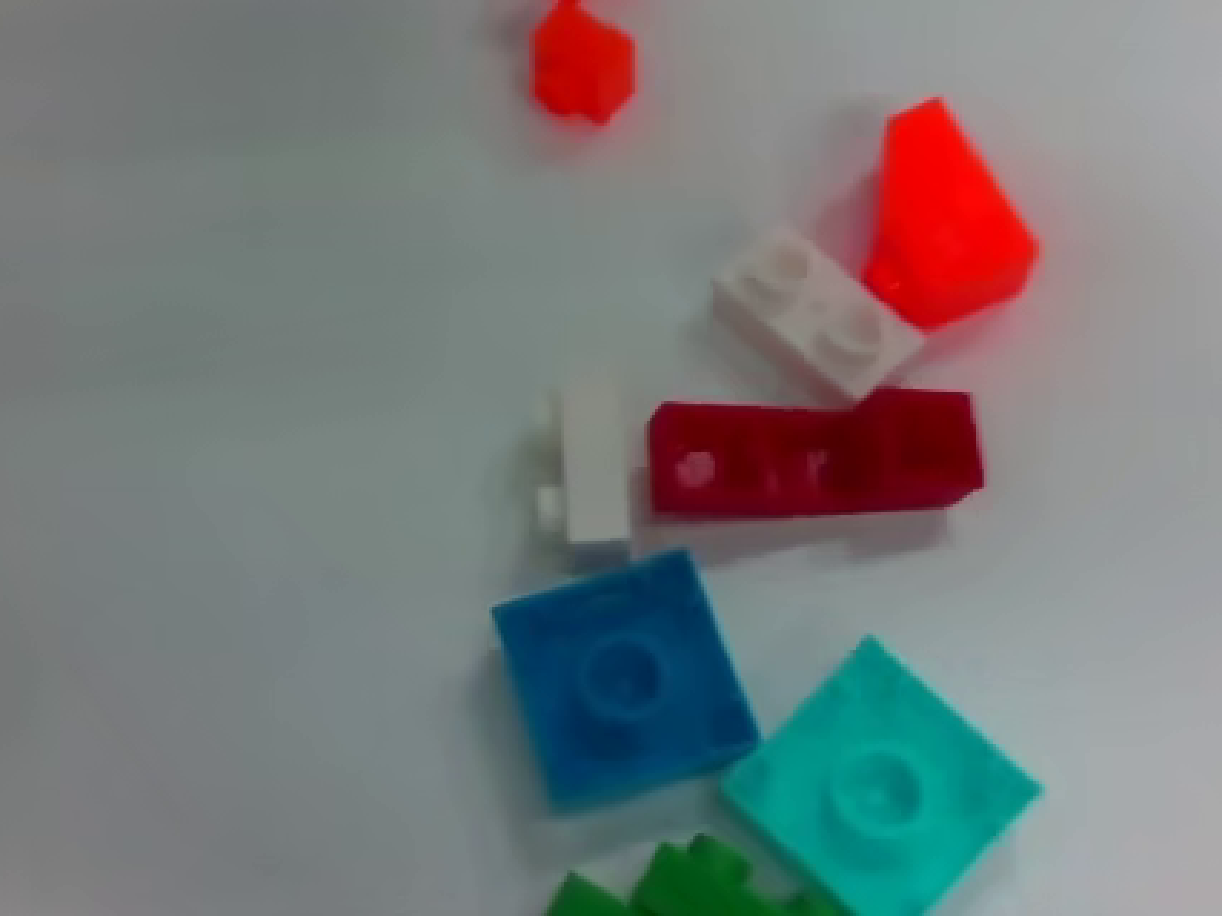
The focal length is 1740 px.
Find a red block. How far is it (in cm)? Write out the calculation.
Position in the image: (945, 210)
Edges: (879, 149), (983, 310)
Apparent span = sqrt((983 - 879)^2 + (310 - 149)^2) = 192 px
Actual span: about 3.1 cm
Depth = focal length * actual span / apparent span = 1740 * 3.1 / 192 = 28.1 cm
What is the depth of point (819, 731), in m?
0.253
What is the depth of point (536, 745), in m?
0.257
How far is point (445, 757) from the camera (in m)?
0.268
